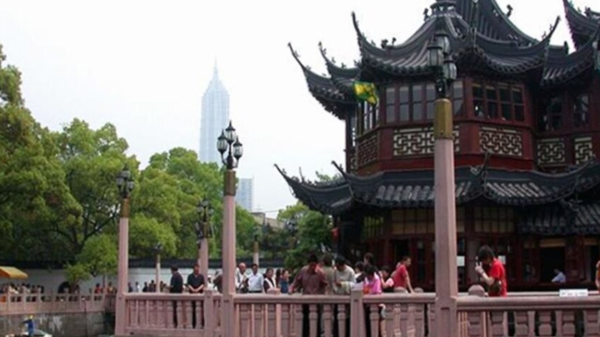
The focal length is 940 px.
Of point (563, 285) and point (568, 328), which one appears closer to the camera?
point (568, 328)

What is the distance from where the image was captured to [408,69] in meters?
22.7

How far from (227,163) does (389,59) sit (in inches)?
368

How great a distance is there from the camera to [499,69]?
74.6 ft

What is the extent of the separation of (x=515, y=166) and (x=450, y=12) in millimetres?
4789

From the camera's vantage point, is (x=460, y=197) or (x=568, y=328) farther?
(x=460, y=197)

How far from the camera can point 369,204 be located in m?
22.6

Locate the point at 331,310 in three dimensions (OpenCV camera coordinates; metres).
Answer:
(0.43, 1.94, 12.89)

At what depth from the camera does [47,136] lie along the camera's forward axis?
46.0 m

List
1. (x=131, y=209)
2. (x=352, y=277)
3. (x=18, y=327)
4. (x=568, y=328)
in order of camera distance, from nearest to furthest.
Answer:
(x=568, y=328) < (x=352, y=277) < (x=18, y=327) < (x=131, y=209)

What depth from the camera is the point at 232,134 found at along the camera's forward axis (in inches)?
603

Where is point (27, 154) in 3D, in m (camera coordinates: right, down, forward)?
(-12.33, -0.61, 42.43)

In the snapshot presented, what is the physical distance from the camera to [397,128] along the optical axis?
912 inches

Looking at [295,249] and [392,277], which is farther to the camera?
[295,249]

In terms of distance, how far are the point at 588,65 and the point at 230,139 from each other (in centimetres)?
1192

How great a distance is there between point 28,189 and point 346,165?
64.8ft

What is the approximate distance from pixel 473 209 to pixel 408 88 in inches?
133

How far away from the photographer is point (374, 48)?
23.3 metres

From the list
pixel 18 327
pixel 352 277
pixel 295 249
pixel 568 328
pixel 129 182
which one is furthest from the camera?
pixel 18 327

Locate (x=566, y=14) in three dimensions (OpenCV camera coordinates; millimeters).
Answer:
(7374, -4262, 26016)

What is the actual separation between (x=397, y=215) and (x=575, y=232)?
4.33 m

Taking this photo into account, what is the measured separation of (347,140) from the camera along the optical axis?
28.0 m

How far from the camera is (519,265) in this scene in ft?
76.2
